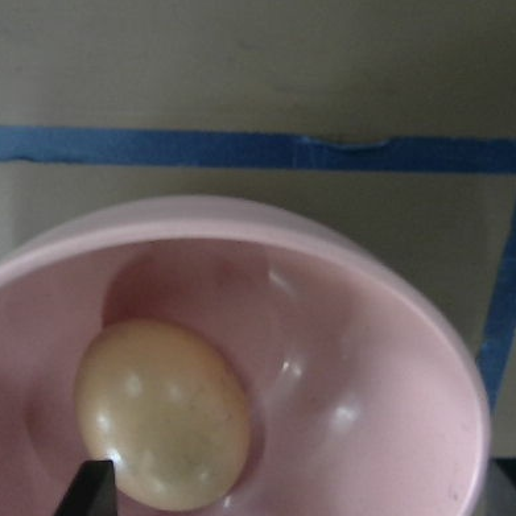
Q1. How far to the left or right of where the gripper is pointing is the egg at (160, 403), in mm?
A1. 35 to the left

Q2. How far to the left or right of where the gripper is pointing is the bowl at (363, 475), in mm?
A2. 19 to the right

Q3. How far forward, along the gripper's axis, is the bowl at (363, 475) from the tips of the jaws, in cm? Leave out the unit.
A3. 0.6

